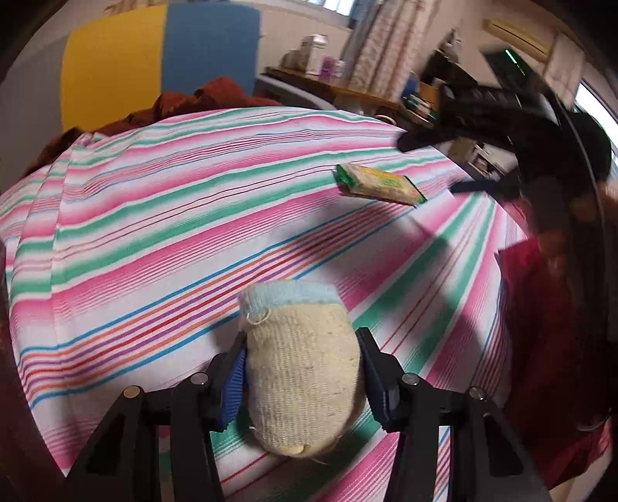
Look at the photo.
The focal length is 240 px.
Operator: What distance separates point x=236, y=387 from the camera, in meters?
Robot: The camera is 0.082m from point x=236, y=387.
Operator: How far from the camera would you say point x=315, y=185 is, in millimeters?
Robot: Estimated at 251mm.
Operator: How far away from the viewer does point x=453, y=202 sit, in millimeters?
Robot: The camera is 341mm from point x=453, y=202.
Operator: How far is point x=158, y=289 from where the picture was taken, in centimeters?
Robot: I'd say 13.5cm.
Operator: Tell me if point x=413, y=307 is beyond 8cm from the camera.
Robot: yes
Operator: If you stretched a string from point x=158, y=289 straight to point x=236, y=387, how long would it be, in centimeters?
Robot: I get 9.3cm.
